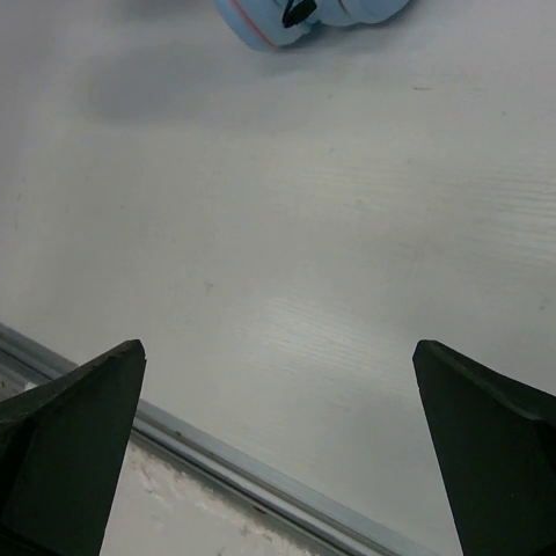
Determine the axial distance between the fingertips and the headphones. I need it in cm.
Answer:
21.7 cm
